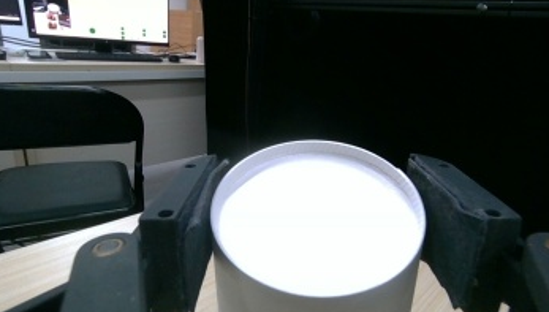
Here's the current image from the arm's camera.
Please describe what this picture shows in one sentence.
A robotic gripper with dark jaws is positioned around a white cylindrical container above a light wooden surface, with a black chair, a desk and a monitor in the background.
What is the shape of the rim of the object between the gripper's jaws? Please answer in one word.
Round
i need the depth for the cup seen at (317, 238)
Close to 8.1 cm.
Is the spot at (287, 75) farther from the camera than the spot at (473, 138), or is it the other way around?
Farther: the spot at (287, 75)
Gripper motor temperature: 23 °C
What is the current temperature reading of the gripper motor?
The gripper motor temperature is 23 °C.
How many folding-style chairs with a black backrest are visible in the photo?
One such chair is visible.
